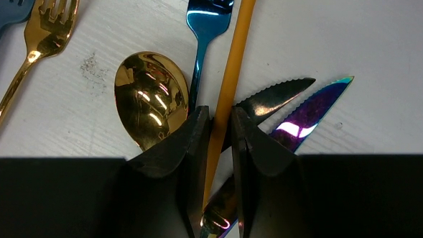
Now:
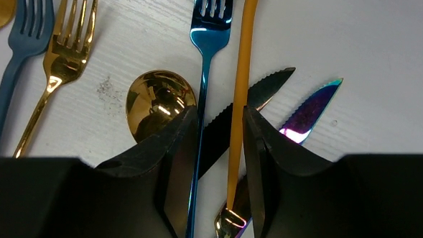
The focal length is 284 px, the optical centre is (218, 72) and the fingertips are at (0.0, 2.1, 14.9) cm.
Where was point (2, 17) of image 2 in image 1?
out of view
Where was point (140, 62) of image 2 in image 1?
[129, 40]
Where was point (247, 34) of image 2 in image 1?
[244, 20]
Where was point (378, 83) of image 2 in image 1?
[394, 85]
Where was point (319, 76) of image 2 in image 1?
[326, 72]
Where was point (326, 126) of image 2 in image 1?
[329, 128]
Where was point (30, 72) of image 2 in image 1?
[9, 41]
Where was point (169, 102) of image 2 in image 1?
[150, 87]
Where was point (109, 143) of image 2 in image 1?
[90, 125]
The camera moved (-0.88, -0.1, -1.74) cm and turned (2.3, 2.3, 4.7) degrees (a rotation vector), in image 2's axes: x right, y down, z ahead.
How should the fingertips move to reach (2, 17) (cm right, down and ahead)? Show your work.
Same point in image 1: out of view, so can't triangulate
Estimated depth ≈ 16.2 cm
Right of the camera ≈ -12.5 cm
Down from the camera ≈ -3.2 cm
From the fingertips = (right, down, depth) - fingertips = (-12.5, -3.2, 16.2) - (0.0, 2.1, 14.9) = (-12.5, -5.3, 1.3) cm
Would closing now pinch that exact spot? no
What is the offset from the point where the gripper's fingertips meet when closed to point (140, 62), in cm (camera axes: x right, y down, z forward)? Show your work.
Same point in image 1: (129, 40)
Lens distortion: small
Without the rotation = (129, 40) rotated by (-2.3, -2.3, -4.7) degrees = (115, 59)
Parallax in x = 115 - 140 = -25 px
Pixels from centre = 115 - 218 = -103 px
Depth = (focal length × move right - pixels from centre × move ahead) / parallax = (284 × (-0.88) - (-103) × (-1.74)) / (-25) = (-249.92 - 179.22) / (-25) = -429.14 / (-25) = 17.2 cm
Right of the camera = (x - centre x) × depth / focal length = (140 - 218) × 17.2 / 284 = -4.7 cm
Down from the camera = (y - centre y) × depth / focal length = (62 - 72) × 17.2 / 284 = -0.6 cm
From the fingertips = (right, down, depth) - fingertips = (-4.7, -0.6, 17.2) - (0.0, 2.1, 14.9) = (-4.7, -2.7, 2.3) cm
Would closing now pinch that exact spot? no
